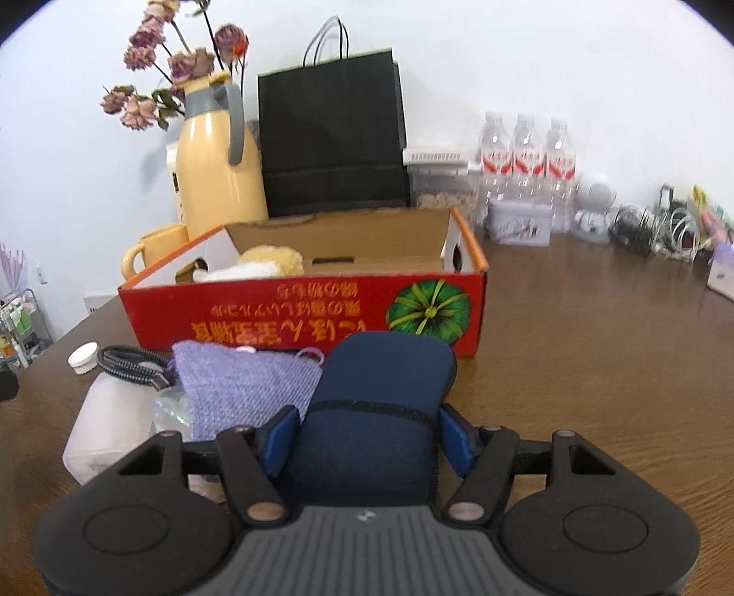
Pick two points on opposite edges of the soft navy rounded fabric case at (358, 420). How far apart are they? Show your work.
Actual size ≈ 4.9 cm
Edges: (308, 411), (435, 436)
Apparent size = sqrt((435 - 308)^2 + (436 - 411)^2) = 129 px
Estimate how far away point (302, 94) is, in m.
0.473
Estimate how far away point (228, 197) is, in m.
0.445
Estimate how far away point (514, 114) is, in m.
0.502
